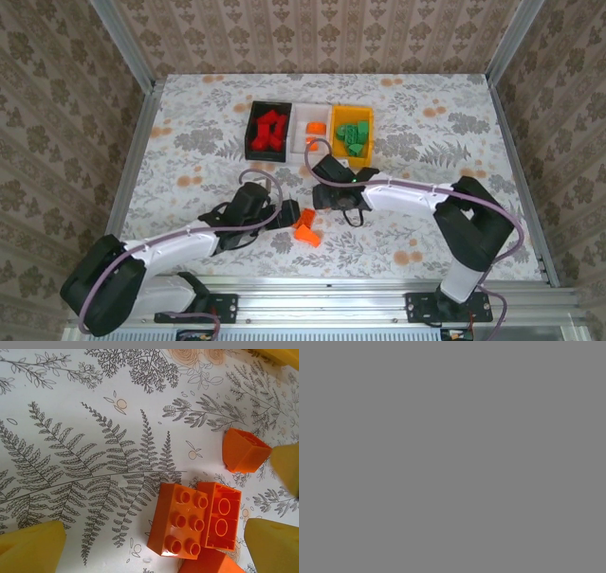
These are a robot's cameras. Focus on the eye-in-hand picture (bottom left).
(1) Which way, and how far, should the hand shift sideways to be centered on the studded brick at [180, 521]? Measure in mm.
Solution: That's 18 millimeters right.
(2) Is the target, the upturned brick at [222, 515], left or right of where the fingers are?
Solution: Pretty sure it's right.
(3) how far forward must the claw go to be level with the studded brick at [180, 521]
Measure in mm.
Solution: I'd say 24 millimeters.
